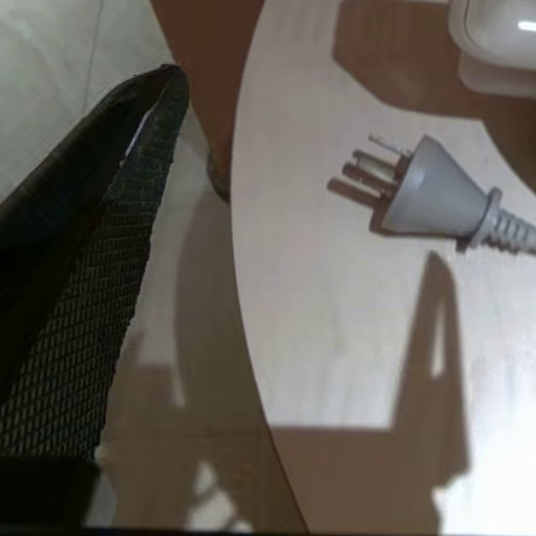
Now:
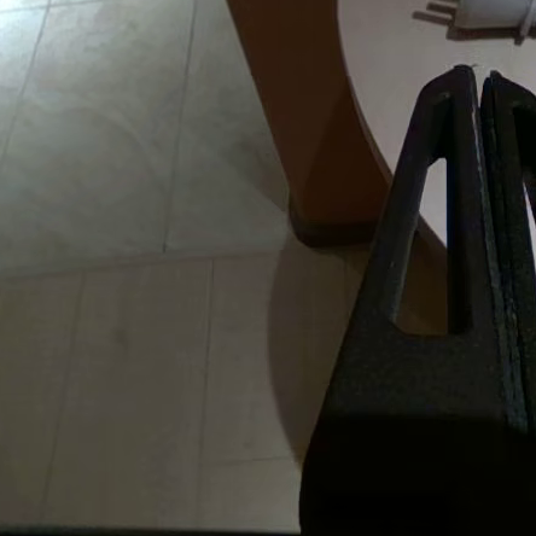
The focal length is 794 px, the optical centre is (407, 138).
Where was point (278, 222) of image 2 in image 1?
[196, 172]
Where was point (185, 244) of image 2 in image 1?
hidden
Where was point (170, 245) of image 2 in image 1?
hidden
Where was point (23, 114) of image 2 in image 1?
out of view
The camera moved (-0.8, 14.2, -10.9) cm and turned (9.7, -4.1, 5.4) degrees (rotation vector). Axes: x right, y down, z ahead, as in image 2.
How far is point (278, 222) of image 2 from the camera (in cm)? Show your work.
In image 1: (196, 172)
Lens distortion: small
Without the rotation = (196, 172) rotated by (-9.7, 4.1, -5.4) degrees = (262, 325)
Parallax in y = 325 − 222 = 103 px
Pixels from centre = 325 − 138 = 187 px
Depth = (focal length × move down − pixels from centre × move ahead) ÷ parallax = (794 × 14.2 − 187 × (-10.9)) ÷ 103 = (11274.8 − (-2038.3)) ÷ 103 = 13313.1 ÷ 103 = 129.3 cm
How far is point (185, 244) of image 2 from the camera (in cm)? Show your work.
In image 1: hidden, so can't triangulate
Depth by eye ≈ 129.4 cm
